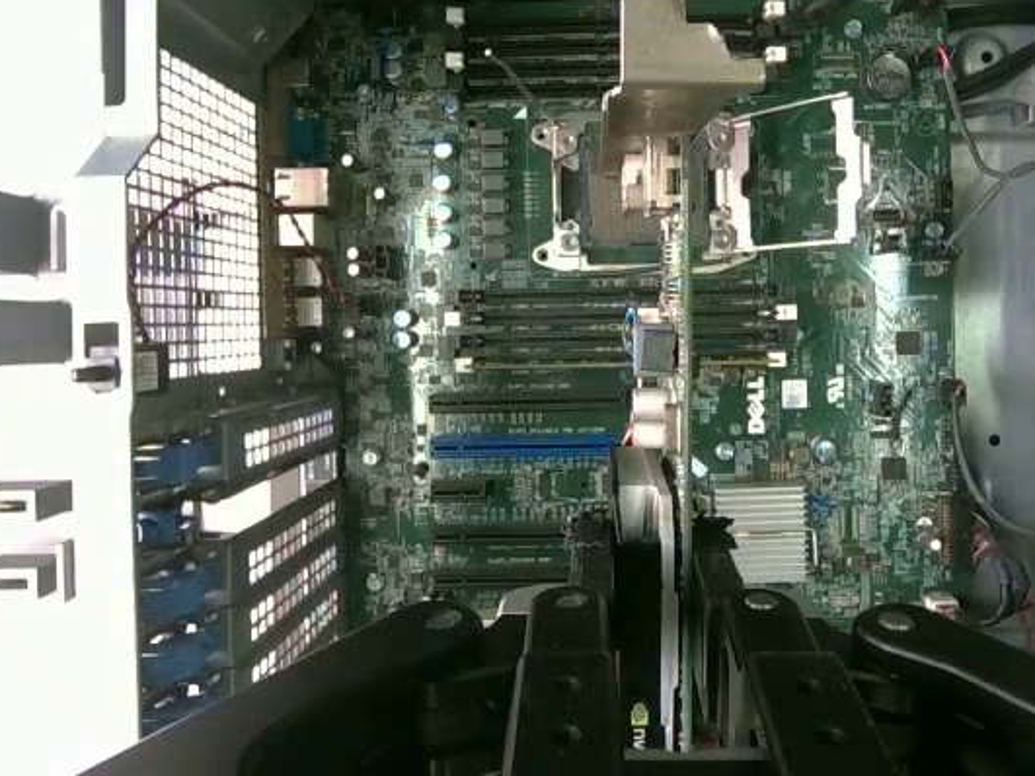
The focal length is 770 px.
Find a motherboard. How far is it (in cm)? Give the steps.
Location: (496, 258)
Edges: (333, 318), (950, 308)
Span in the image = √((950 − 333)² + (318 − 308)²) = 617 px
Physical span ≈ 28.7 cm
Distance from the camera = focal length × physical span ÷ span in the image = 770 × 28.7 ÷ 617 = 35.8 cm
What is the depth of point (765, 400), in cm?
35.6
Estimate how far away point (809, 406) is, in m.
0.35
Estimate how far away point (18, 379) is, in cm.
37.7
